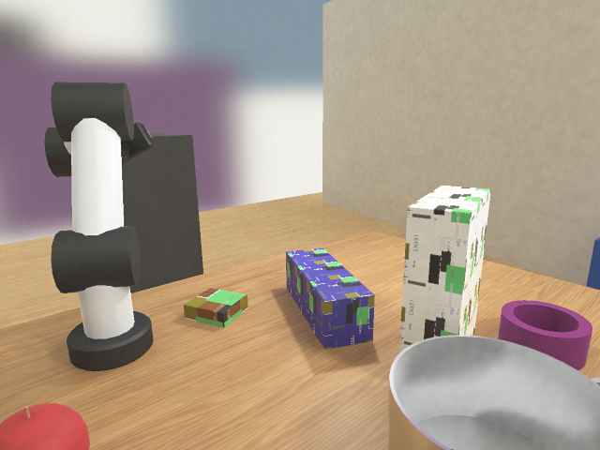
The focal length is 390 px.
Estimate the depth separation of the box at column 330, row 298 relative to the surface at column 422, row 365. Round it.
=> around 14 cm
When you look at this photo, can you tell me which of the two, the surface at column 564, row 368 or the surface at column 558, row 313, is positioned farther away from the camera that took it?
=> the surface at column 558, row 313
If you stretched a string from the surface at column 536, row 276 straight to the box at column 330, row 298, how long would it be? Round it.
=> around 50 cm
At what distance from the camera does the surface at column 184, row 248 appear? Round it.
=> around 149 cm
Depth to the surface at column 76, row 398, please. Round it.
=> around 45 cm
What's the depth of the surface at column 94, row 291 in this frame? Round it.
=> around 49 cm
